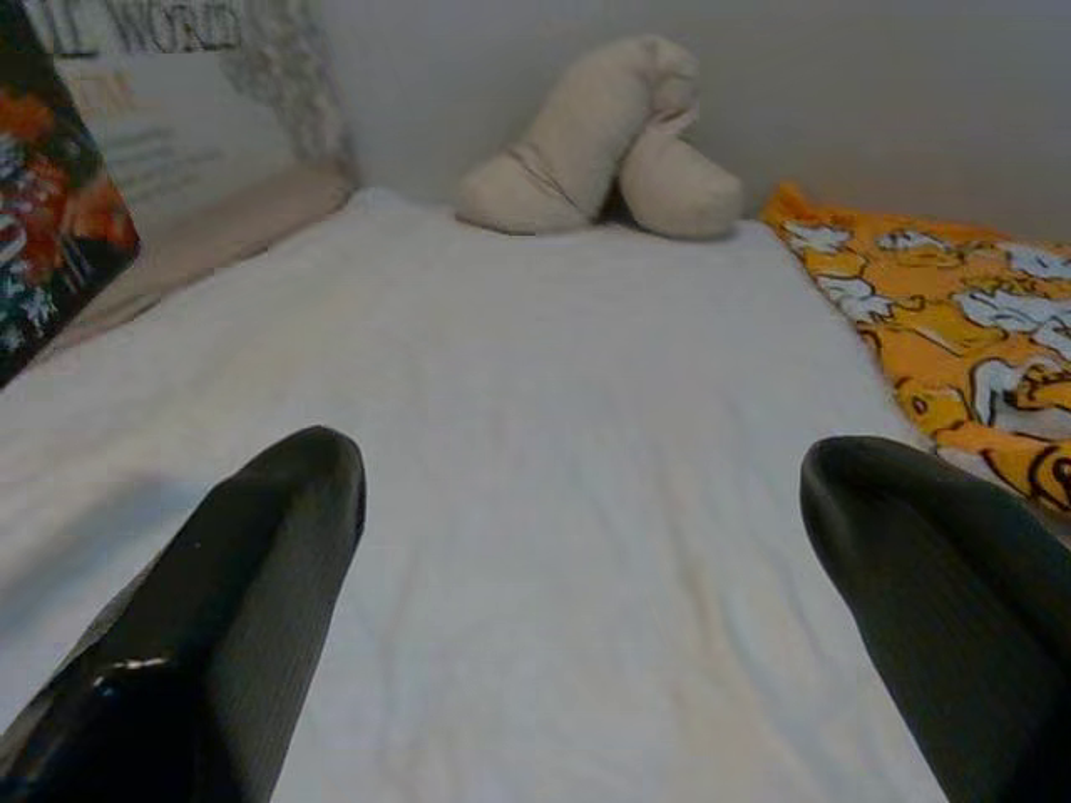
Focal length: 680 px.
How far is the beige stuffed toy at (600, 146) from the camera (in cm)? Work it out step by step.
Physical size ≈ 25.7 cm
Endpoints: (599, 212), (604, 46)
Size in the image = √((604 − 599)² + (212 − 46)²) = 166 px
Distance from the camera = focal length × physical size / size in the image = 680 × 25.7 / 166 = 105.3 cm
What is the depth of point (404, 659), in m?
0.355
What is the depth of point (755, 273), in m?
0.936
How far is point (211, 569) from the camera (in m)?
0.064
